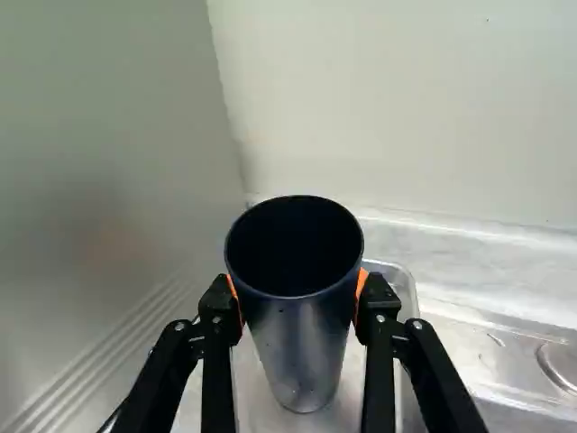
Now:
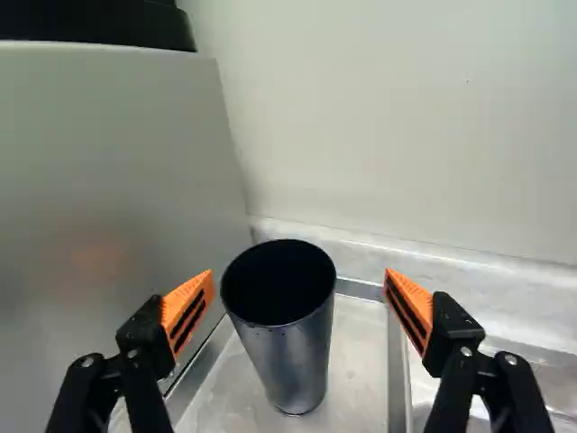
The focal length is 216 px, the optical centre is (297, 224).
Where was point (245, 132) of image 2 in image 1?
[239, 93]
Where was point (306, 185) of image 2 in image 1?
[306, 153]
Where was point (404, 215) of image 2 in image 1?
[416, 183]
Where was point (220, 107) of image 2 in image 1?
[208, 50]
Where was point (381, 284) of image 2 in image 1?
[392, 263]
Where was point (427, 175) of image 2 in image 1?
[444, 134]
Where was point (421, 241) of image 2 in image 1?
[434, 213]
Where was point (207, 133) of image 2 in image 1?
[193, 77]
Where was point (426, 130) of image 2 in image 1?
[444, 79]
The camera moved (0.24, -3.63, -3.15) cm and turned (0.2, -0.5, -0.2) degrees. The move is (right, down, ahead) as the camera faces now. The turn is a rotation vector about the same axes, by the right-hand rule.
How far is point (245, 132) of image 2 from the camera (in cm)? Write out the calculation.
Match in image 1: (239, 93)
Lens distortion: small
Without the rotation = (239, 93) rotated by (-0.2, 0.5, 0.2) degrees = (242, 94)
Disparity in y = 94 - 132 = -38 px
Pixels from centre = 94 - 224 = -130 px
Depth = (focal length × move down - pixels from centre × move ahead) / disparity = (216 × (-3.63) - (-130) × (-3.15)) / (-38) = (-784.08 - 409.5) / (-38) = -1193.58 / (-38) = 31.4 cm
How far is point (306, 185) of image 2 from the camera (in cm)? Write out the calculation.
Match in image 1: (306, 153)
Lens distortion: small
Without the rotation = (306, 153) rotated by (-0.2, 0.5, 0.2) degrees = (308, 154)
Disparity in y = 154 - 185 = -31 px
Pixels from centre = 154 - 224 = -70 px
Depth = (focal length × move down - pixels from centre × move ahead) / disparity = (216 × (-3.63) - (-70) × (-3.15)) / (-31) = (-784.08 - 220.5) / (-31) = -1004.58 / (-31) = 32.4 cm
